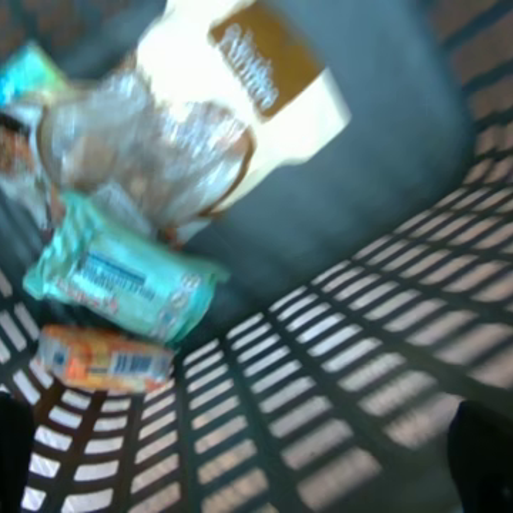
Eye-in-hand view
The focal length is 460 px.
<question>If the teal packet near 121,278 were knocked straight sideways toward the closer of the photo's left and right edges, which edge would it head for, right or left?</question>
<answer>Left.</answer>
<question>Placing a thin print of this photo face up on a lightbox and looking down, which side would the orange packet near 107,361 appear on: left or right?</question>
<answer>Left.</answer>
